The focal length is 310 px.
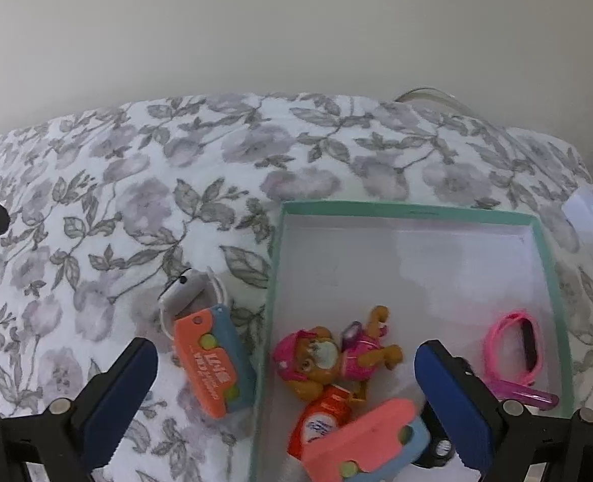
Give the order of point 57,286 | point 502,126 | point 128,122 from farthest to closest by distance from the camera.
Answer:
point 128,122
point 502,126
point 57,286

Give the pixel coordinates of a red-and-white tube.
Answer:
(317, 424)

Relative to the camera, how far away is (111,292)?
0.240 m

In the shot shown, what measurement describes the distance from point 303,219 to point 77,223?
254 mm

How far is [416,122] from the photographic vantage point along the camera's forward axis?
1.085 feet

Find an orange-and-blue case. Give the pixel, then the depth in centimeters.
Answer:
[215,361], 18.0 centimeters

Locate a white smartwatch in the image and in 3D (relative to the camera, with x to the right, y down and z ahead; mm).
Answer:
(187, 289), at (-78, 35, 210)

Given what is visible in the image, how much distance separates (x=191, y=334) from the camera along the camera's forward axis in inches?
7.10

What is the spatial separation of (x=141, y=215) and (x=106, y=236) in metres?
0.043

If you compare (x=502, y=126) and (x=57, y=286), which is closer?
(x=57, y=286)

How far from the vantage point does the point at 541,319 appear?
0.198 metres

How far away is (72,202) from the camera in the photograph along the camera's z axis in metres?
0.304

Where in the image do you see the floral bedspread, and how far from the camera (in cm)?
(101, 217), 28.6 cm

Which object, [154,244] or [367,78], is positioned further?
[367,78]

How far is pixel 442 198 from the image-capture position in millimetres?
272

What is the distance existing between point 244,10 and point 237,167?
213 mm

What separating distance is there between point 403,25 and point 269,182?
0.257m

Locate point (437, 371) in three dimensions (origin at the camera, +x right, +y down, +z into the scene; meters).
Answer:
(0.046, 0.042, 0.087)

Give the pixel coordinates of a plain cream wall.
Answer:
(278, 4)

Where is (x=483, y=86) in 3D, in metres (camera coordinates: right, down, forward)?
(0.255, -0.210, 0.327)

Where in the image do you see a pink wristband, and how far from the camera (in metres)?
(515, 345), 0.192 metres

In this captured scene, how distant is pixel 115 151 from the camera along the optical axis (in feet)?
1.126

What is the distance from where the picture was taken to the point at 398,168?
0.293 m
